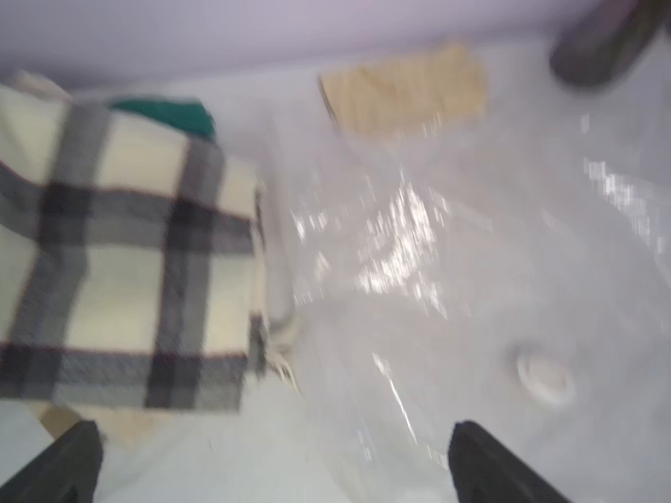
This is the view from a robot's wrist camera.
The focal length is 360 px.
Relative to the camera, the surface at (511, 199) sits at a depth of 20.7 inches.
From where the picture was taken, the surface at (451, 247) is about 19.1 inches away.
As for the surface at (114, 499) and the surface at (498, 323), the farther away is the surface at (498, 323).
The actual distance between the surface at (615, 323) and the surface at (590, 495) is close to 7.1 inches.
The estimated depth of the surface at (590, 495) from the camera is 15.9 inches.
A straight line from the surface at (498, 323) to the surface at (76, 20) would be 25.8 inches long.
